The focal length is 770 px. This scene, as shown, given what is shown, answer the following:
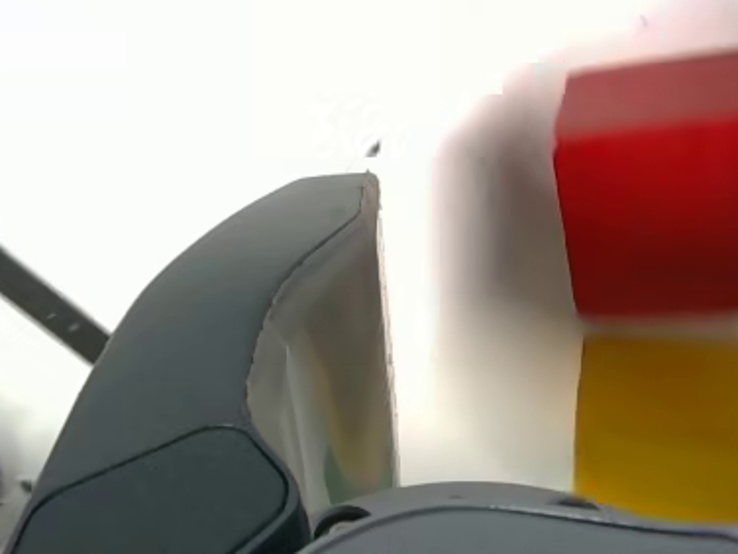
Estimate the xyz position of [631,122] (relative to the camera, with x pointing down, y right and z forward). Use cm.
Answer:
(-2.7, 4.6, 13.3)

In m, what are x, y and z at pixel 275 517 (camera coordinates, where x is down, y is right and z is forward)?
(0.021, -0.008, 0.066)

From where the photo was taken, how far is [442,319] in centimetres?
21.3

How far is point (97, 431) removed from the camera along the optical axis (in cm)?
7.7

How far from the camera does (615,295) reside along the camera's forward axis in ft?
0.489

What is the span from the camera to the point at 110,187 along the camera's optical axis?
0.224 m

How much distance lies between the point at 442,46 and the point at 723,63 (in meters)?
0.059

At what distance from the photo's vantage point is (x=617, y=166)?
0.445 feet

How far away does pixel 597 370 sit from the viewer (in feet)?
0.616

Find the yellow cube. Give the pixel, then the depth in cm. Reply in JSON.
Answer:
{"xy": [672, 429], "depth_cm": 16.7}

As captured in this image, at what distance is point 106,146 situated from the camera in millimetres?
217

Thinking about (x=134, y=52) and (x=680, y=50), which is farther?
(x=134, y=52)

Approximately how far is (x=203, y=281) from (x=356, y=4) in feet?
0.337

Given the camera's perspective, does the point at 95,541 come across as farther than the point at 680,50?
No

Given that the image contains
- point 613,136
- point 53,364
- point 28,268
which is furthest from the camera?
point 53,364

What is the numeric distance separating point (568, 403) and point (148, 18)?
152mm

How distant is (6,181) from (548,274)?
165mm

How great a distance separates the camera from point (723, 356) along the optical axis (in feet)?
0.607

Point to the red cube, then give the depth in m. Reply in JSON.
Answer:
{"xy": [676, 183], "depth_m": 0.134}
